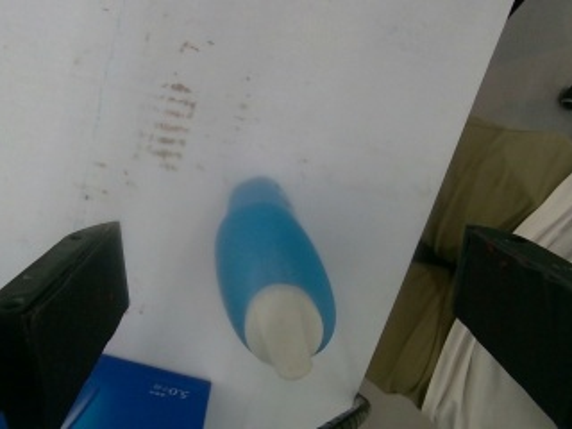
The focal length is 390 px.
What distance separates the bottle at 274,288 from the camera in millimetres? 166mm
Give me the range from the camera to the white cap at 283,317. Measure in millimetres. 154mm
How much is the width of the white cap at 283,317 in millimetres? 32mm
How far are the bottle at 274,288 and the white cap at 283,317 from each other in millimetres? 16mm
